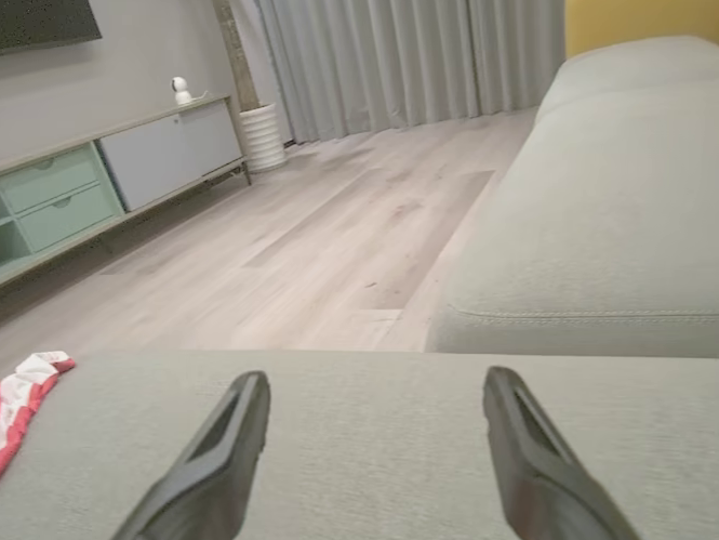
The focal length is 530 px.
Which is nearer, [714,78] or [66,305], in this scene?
[714,78]

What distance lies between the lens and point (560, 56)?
336.1 cm

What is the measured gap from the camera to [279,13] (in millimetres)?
3939

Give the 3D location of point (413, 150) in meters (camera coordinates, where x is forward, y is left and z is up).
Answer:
(3.093, -0.303, 0.656)

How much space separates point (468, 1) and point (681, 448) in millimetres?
3647

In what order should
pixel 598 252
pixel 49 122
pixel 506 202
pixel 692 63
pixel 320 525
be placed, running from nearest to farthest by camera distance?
pixel 320 525
pixel 598 252
pixel 506 202
pixel 692 63
pixel 49 122

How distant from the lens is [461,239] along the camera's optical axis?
1686mm

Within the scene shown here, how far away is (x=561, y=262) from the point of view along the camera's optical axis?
571 millimetres

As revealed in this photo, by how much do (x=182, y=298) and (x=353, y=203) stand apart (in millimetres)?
879

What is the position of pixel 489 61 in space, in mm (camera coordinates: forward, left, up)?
(3531, -818, 1301)

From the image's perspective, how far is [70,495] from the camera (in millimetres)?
347

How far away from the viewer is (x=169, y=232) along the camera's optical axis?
8.614ft

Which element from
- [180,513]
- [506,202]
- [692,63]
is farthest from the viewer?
[692,63]

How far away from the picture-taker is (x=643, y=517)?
9.08 inches

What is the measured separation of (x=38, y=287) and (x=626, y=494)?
2.541m

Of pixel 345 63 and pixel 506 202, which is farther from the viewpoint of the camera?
pixel 345 63

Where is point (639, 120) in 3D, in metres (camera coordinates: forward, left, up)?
(1.007, -0.515, 0.272)

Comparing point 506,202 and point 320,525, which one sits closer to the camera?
point 320,525

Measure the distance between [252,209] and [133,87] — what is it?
38.23 inches

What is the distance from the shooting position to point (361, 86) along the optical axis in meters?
3.923

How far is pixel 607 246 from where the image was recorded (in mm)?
570

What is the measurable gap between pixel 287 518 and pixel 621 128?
96.3cm

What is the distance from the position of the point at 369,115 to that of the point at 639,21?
77.88 inches
